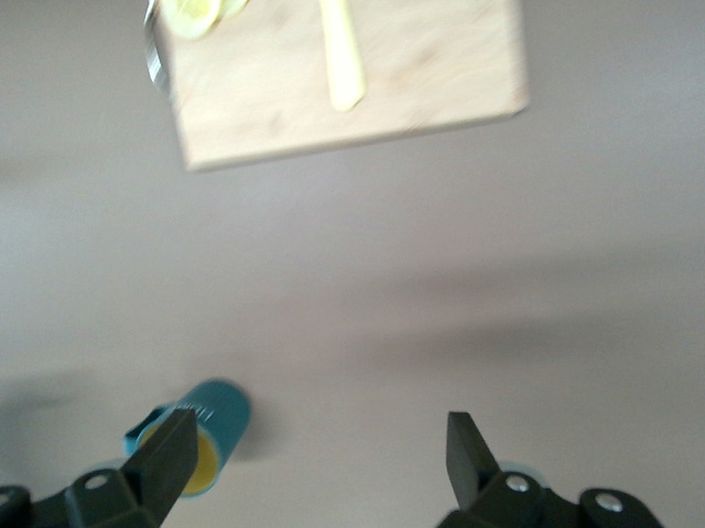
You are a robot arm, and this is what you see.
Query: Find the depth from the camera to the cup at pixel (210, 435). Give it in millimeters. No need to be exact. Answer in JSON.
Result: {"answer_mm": 396}
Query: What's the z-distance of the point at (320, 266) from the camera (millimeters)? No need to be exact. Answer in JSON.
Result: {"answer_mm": 448}
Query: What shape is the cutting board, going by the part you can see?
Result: Rectangular with slightly rounded corners
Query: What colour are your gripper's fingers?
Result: My gripper's fingers are black.
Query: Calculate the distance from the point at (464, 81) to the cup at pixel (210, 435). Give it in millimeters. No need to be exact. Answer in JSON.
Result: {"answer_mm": 408}
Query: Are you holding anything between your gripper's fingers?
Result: No, nothing is gripped.
